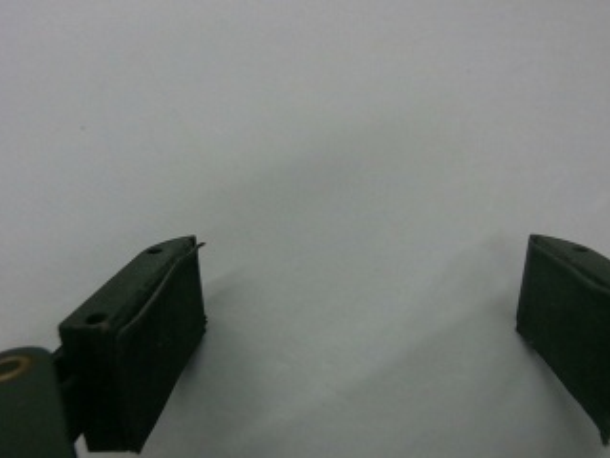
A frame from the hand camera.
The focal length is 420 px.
Using depth, how far is the spot at pixel (589,390) from the spot at pixel (464,378), in centimetres?
=> 3.3 cm
When you look at this photo, can you tell me which of the two, the spot at pixel (471,397) or the spot at pixel (336,172), is positioned farther away from the camera that took it?
=> The spot at pixel (336,172)
How far into the scene is the spot at pixel (589,390), counting from the camera, in centimetres?
=> 6.6 cm
Can you tell how far the spot at pixel (229,52) is from the camera, in centimetres?
=> 15.2 cm
The spot at pixel (464,378): less than 6.4 cm from camera? Answer yes or no.
=> No
Give me the range from the camera to the spot at pixel (353,104). Use centimetres.
=> 13.8 cm
What's the camera's distance to the spot at pixel (551,388), in centimetres?
=> 9.5 cm
what's the real distance the spot at pixel (353,104) to the spot at pixel (471,397)
Use centimetres.
=> 9.5 cm
